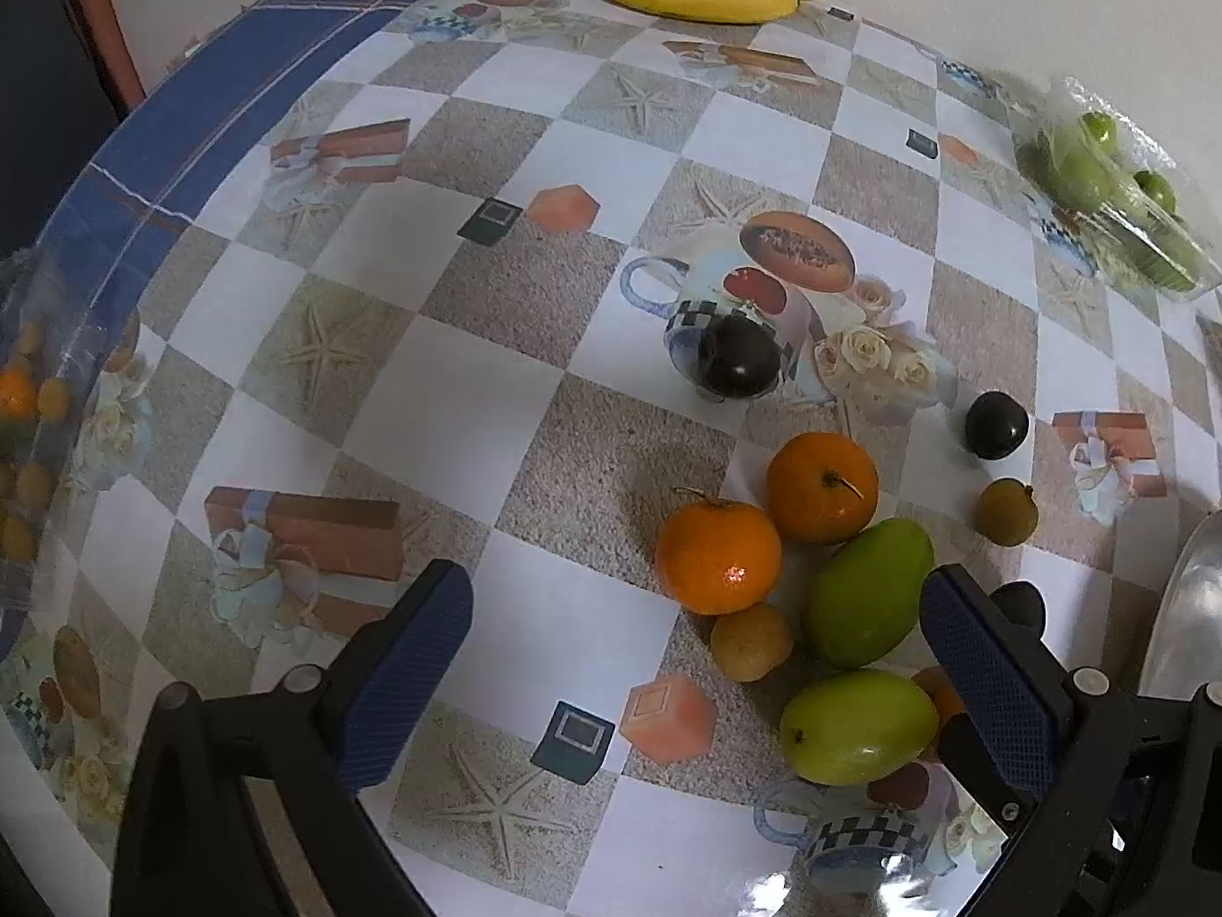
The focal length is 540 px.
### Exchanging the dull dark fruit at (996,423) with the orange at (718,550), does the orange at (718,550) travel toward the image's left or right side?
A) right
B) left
A

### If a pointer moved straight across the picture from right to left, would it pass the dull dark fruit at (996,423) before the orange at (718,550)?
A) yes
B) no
A

